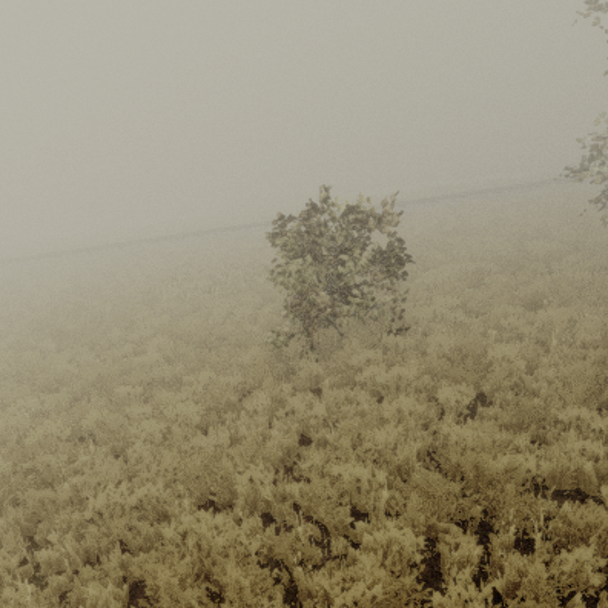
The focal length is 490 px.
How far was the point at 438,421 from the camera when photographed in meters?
6.89

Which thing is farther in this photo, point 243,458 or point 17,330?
point 17,330

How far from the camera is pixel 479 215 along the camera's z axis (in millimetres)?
26700

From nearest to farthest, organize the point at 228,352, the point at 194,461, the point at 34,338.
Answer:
1. the point at 194,461
2. the point at 228,352
3. the point at 34,338

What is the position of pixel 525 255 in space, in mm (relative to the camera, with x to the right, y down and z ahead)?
(6698, -1350, 16078)

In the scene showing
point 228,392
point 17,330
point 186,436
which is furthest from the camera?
point 17,330

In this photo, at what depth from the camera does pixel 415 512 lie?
5029 millimetres

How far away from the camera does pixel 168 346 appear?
36.7ft

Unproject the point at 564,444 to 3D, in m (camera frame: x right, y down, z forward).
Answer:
(3.28, 1.81, 6.35)

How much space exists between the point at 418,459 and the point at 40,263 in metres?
31.7

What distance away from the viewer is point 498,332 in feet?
34.7

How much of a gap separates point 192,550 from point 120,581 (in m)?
0.78

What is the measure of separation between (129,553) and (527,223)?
22.5 metres

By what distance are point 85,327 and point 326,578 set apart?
1114cm

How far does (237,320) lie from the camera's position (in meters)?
13.2

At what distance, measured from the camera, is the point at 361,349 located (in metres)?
9.61

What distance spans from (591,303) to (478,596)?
9.52 m

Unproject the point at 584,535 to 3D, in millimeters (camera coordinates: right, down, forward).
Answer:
(2659, 2217, 4662)

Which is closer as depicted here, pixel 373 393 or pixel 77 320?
pixel 373 393

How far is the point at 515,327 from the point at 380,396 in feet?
12.1

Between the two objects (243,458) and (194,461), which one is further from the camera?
(243,458)
